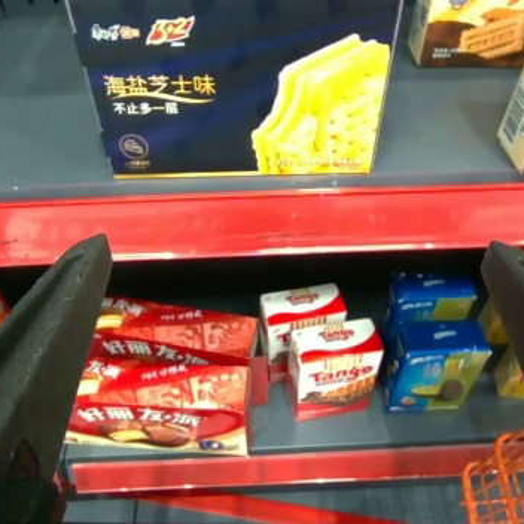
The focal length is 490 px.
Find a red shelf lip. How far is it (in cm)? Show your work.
Pixel: (319, 221)
Endpoints: (304, 189), (306, 251)
Size in the image = sqrt((306 - 304)^2 + (251 - 189)^2) = 62 px
Physical size: about 4.4 cm
Depth = focal length * physical size / size in the image = 490 * 4.4 / 62 = 34.8 cm
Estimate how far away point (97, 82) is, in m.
0.26
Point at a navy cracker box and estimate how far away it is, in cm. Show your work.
Pixel: (240, 82)
Endpoints: (91, 89), (384, 89)
Size in the image = 384 - 91 = 293 px
Physical size: about 16.5 cm
Depth = focal length * physical size / size in the image = 490 * 16.5 / 293 = 27.6 cm
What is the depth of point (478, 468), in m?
0.56
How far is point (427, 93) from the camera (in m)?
0.40
